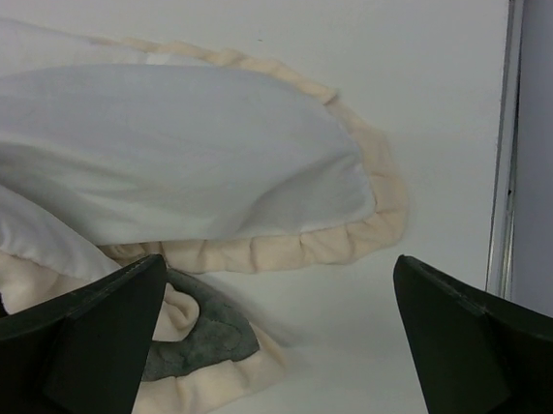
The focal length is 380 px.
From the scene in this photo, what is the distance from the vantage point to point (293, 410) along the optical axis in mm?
375

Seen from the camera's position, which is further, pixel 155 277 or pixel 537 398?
pixel 155 277

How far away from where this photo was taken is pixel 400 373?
38.1 centimetres

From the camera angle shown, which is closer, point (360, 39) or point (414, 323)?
point (414, 323)

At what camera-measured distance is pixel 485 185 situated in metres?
0.40

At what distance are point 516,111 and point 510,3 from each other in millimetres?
127

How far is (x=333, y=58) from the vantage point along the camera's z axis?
411mm

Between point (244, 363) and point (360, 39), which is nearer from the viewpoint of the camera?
point (244, 363)

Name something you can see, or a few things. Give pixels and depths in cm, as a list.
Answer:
- metal edge strip [502, 133]: 41.1 cm

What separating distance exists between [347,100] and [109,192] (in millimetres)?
257

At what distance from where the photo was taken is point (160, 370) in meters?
0.30

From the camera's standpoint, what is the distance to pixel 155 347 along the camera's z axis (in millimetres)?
313

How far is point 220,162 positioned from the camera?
0.30 m

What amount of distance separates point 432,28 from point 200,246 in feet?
1.14

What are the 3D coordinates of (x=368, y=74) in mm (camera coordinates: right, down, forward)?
(99, -143, 411)

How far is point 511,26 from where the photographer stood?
1.401ft

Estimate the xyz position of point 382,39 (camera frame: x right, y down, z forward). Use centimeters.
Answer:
(11.6, -18.4, 41.6)

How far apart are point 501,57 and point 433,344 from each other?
42.5 cm
